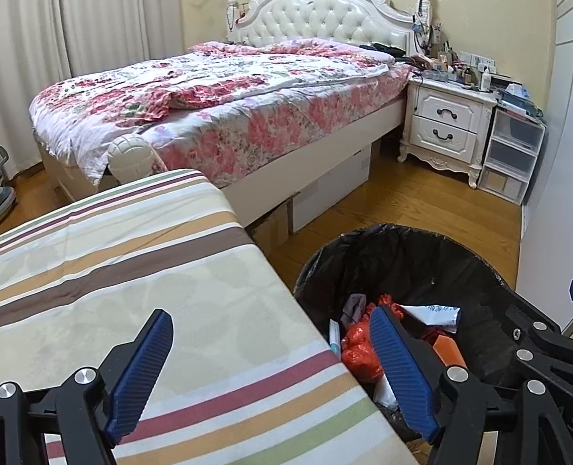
Please tell me the depth of the surface at (441,64) as seen from the camera. I need it in cm.

152

From where this photo was taken, how far away is the surface at (190,329)? I need it in cm.

20

Along the viewing direction, how far away is the surface at (339,131)? I need it in cm.

114

If I drew a straight line from the surface at (38,213) to the surface at (441,64), how long would it be? I need it in cm.

275

Report the depth value at the surface at (447,182). I need it in cm.

162

distance from camera to the surface at (424,131)? I need it in cm.

159

camera to the surface at (38,213) distance pls
I need it in cm.

151

How far would I have to move to get from the surface at (185,451) to the surface at (190,329) in a straight line? I need it in cm.

9

